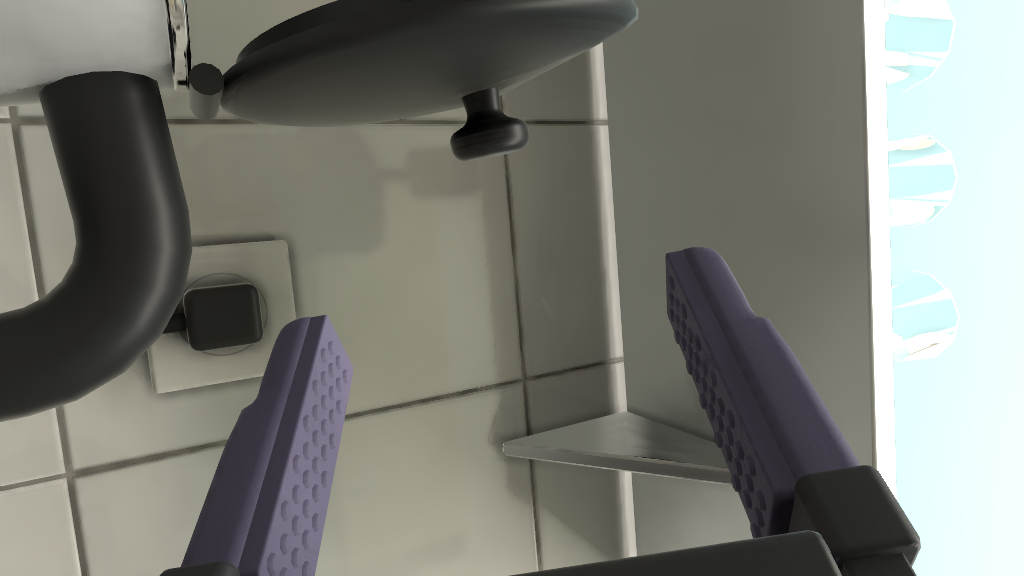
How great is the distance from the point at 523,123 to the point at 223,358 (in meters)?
0.280

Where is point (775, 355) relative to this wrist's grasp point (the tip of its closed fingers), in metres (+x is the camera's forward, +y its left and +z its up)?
(-0.034, -0.043, -0.005)

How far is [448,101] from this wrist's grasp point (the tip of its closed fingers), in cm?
8.5

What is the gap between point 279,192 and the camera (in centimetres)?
40.7

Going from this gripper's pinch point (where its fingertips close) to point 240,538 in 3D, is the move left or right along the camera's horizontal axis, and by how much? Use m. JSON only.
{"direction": "left", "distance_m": 0.036}

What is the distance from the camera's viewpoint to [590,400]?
20.80 inches

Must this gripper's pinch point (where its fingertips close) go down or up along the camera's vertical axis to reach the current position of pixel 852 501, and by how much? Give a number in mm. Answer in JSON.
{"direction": "down", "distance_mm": 21}

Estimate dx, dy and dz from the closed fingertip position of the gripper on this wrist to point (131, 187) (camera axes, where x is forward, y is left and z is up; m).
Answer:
(0.007, 0.082, 0.027)

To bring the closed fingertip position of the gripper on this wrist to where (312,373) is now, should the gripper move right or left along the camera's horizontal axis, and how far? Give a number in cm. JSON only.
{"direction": "left", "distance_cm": 3.4}

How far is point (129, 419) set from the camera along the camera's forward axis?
375 millimetres

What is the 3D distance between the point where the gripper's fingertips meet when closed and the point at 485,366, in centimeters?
35.6

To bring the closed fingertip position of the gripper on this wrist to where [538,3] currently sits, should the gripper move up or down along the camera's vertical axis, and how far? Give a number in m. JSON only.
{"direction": "up", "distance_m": 0.064}

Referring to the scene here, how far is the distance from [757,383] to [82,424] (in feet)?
1.314

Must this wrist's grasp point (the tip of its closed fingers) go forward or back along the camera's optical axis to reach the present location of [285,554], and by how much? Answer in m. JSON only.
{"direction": "back", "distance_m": 0.038}

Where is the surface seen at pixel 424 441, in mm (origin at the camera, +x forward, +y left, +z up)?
(462, 65, -114)

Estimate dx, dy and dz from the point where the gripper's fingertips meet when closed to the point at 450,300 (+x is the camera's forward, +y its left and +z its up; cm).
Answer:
(33.6, 4.4, -0.4)

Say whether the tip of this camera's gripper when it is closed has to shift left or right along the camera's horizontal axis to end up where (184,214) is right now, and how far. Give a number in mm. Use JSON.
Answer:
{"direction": "left", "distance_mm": 76}

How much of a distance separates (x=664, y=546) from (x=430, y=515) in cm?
19.3

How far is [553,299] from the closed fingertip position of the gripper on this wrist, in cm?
37.9

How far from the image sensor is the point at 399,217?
1.460ft
